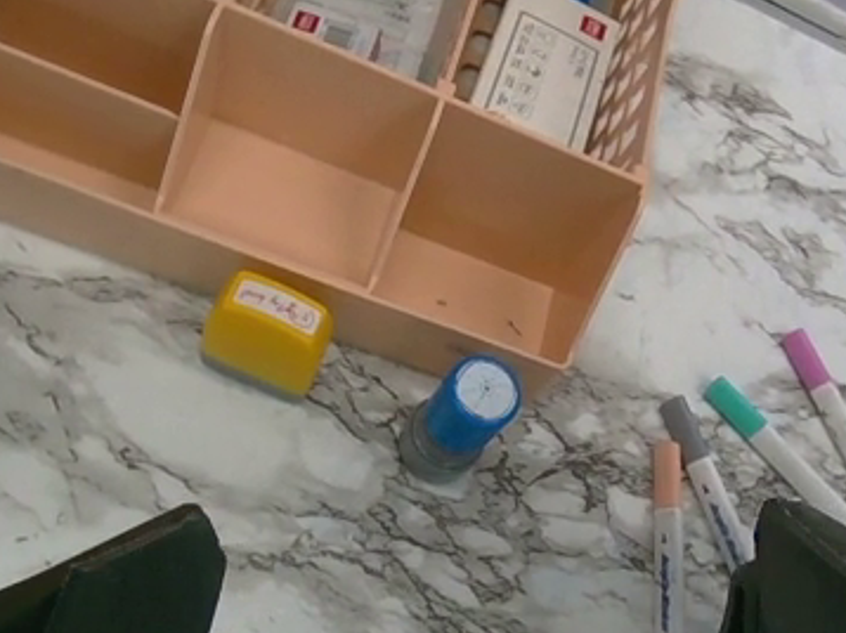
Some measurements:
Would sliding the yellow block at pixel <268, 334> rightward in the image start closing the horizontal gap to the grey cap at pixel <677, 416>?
Yes
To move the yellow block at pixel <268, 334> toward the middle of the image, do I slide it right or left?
Right
